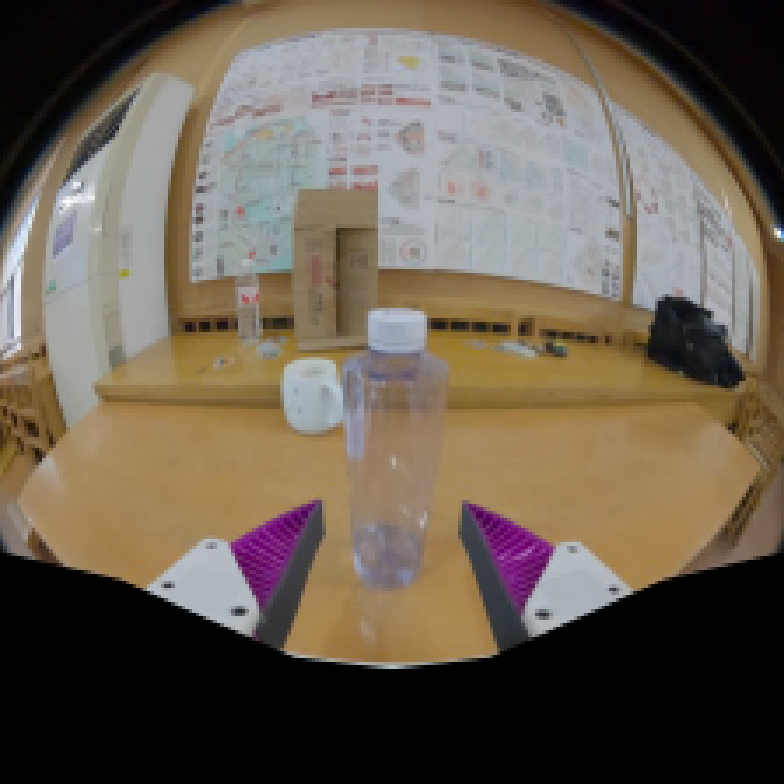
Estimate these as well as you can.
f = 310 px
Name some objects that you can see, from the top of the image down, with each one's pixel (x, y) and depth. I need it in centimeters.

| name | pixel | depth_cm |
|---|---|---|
| brown cardboard box | [334, 274] | 71.8 |
| clear plastic bottle | [246, 288] | 69.3 |
| white mug | [309, 390] | 42.7 |
| clear plastic bottle | [393, 393] | 15.9 |

